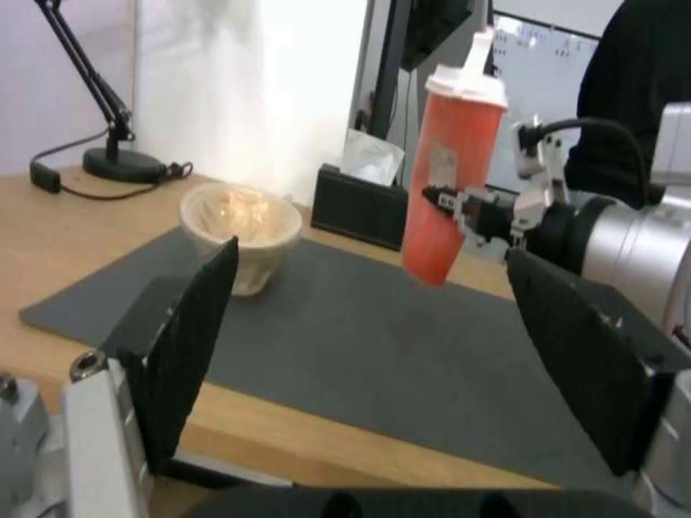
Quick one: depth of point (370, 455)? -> ~27.1 centimetres
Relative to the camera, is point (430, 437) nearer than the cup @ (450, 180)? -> Yes
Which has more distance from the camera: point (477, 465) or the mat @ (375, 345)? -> The mat @ (375, 345)
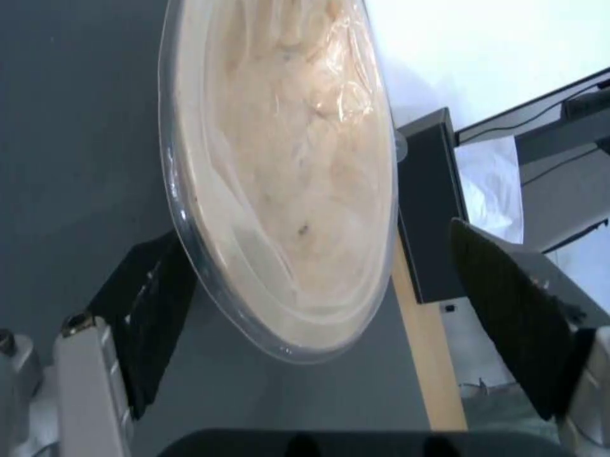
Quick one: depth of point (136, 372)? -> ~7.8 centimetres
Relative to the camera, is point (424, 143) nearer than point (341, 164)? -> No
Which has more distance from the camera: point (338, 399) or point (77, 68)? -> Point (338, 399)
